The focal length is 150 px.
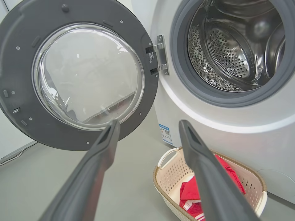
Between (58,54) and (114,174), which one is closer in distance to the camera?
(58,54)

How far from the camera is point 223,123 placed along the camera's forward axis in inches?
19.12

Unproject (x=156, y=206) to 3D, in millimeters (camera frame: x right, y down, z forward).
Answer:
(33, 364, 545)

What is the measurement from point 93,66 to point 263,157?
539 millimetres

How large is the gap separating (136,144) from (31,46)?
28.47 inches

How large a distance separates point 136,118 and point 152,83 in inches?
5.47

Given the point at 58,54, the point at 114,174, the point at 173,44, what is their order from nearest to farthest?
the point at 58,54 < the point at 173,44 < the point at 114,174

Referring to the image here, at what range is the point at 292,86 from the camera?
33.7 centimetres

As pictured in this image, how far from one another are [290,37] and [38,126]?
0.597 metres

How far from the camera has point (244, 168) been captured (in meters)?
0.449

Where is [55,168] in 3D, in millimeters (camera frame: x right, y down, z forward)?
(-542, 341, 832)

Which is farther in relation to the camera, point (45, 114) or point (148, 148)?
point (148, 148)

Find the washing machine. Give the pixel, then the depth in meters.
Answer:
(254, 141), 0.431 meters

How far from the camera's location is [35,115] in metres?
0.358

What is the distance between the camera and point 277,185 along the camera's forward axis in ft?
1.449

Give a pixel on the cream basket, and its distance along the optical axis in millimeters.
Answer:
(170, 172), 555 millimeters

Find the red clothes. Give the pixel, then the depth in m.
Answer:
(189,193), 0.453 m

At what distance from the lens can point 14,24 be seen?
302 mm

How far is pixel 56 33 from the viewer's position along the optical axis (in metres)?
0.342

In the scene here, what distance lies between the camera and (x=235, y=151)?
0.489 metres
